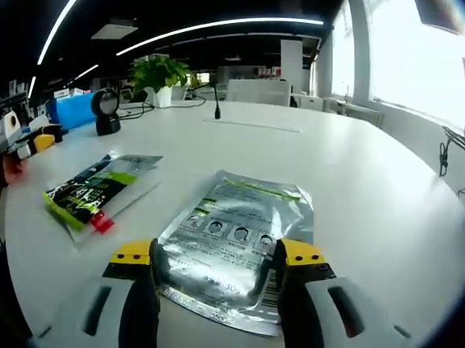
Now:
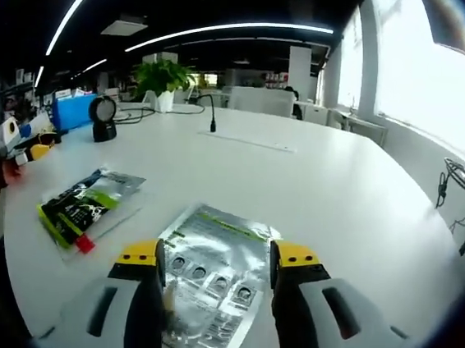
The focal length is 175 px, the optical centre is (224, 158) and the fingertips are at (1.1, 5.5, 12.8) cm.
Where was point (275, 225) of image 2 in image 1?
[302, 186]
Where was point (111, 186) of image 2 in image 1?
[126, 166]
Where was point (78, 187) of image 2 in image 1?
[88, 171]
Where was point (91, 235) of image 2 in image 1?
[108, 212]
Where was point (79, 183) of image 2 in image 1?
[88, 168]
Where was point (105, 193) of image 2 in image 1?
[121, 171]
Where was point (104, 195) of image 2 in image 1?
[120, 173]
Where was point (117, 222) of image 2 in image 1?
[136, 198]
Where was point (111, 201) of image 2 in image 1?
[129, 177]
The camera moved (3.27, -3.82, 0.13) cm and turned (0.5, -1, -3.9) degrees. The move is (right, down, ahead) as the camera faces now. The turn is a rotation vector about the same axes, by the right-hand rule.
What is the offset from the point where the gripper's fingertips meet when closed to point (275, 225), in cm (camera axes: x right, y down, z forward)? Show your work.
In image 1: (302, 186)
Lens distortion: too large to triangulate
Depth by eye: about 19.4 cm
Right of the camera: about 6.2 cm
Down from the camera: about 8.2 cm
Offset = (right, down, depth) - fingertips = (6.2, 8.2, 19.4) - (1.1, 5.5, 12.8) = (5.1, 2.7, 6.6) cm
Between the fingers? no
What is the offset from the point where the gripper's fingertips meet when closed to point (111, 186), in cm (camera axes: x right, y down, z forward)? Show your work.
In image 1: (126, 166)
Lens distortion: too large to triangulate
Depth by eye: about 21.0 cm
Right of the camera: about -16.3 cm
Down from the camera: about 4.1 cm
Offset = (right, down, depth) - fingertips = (-16.3, 4.1, 21.0) - (1.1, 5.5, 12.8) = (-17.4, -1.4, 8.2) cm
Between the fingers? no
